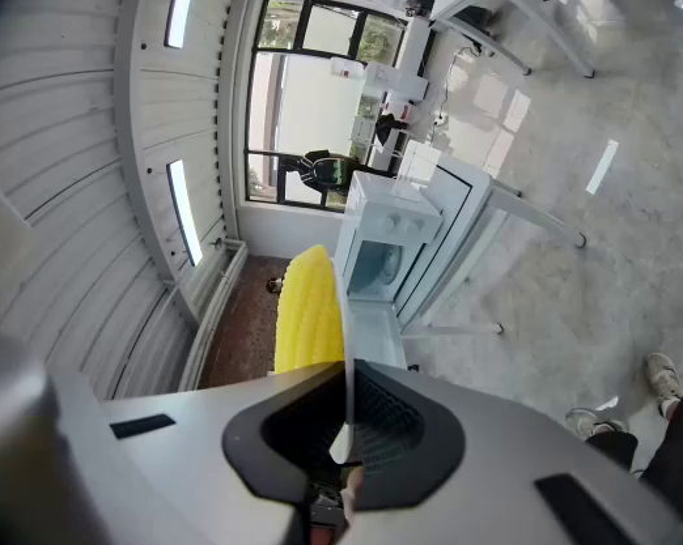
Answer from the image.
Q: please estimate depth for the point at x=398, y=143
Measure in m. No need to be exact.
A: 2.68 metres.
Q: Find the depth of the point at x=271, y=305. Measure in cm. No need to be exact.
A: 344 centimetres.
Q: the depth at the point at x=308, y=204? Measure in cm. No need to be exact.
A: 378 centimetres.
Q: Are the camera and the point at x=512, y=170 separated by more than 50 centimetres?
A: Yep.
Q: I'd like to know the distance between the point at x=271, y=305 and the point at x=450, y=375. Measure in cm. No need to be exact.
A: 299 centimetres.
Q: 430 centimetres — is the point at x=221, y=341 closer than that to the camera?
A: Yep.
